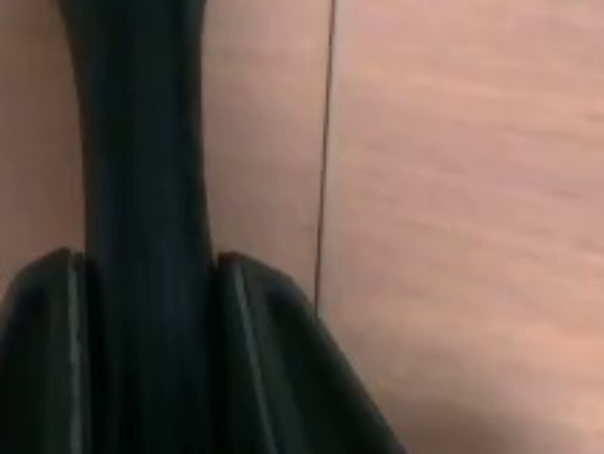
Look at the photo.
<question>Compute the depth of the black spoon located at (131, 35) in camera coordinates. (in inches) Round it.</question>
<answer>~6 in</answer>
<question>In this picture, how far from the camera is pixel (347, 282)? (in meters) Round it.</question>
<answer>~0.15 m</answer>
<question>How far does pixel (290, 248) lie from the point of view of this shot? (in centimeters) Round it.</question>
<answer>~15 cm</answer>
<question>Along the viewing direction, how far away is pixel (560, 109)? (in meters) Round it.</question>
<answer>~0.18 m</answer>
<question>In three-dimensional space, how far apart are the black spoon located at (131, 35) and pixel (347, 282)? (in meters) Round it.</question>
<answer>~0.05 m</answer>
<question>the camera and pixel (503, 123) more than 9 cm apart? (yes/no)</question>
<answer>yes</answer>
